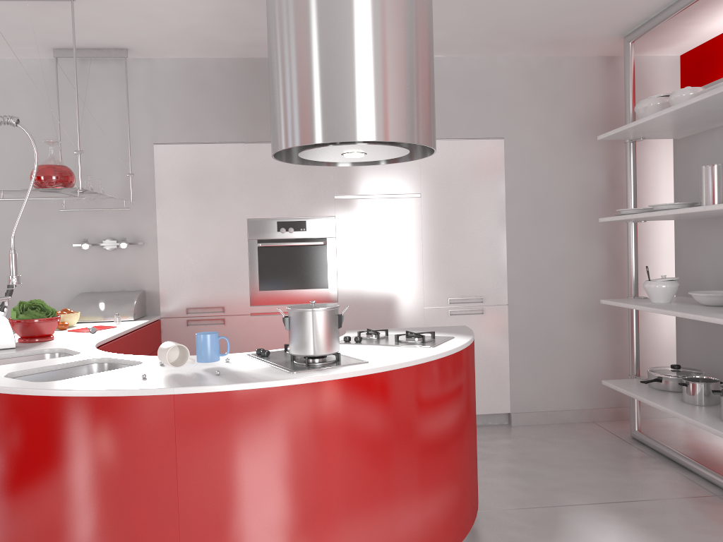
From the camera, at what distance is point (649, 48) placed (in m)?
4.29

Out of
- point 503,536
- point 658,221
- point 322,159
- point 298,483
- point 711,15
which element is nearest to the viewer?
point 298,483

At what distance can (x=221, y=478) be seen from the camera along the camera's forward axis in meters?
1.91

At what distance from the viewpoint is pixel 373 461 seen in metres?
2.11

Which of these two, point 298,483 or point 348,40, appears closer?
point 298,483

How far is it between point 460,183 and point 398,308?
97 cm

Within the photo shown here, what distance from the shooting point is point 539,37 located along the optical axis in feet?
13.1

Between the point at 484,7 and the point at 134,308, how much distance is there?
2.74m

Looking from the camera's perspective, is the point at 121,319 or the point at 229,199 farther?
the point at 229,199

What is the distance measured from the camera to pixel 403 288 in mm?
4356

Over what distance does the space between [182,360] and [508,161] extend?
9.81ft

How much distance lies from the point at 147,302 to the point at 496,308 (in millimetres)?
2395

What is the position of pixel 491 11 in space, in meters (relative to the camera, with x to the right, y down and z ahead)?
(0.73, -1.46, 3.53)

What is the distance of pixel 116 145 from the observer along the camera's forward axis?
4.17m

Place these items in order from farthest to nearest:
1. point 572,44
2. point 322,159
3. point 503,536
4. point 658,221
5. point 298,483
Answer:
1. point 658,221
2. point 572,44
3. point 503,536
4. point 322,159
5. point 298,483

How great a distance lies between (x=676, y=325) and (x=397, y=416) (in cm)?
275

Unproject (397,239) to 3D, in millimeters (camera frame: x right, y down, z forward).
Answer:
(252, -218, 4342)

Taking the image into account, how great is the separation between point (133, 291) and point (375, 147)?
2.46 meters

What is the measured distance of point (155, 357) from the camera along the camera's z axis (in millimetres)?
2459

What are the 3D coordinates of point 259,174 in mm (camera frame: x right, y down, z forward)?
(-692, -654, 4250)

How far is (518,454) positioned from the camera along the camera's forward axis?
3.84 metres

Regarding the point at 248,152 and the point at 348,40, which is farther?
the point at 248,152

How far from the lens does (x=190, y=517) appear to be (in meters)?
1.90
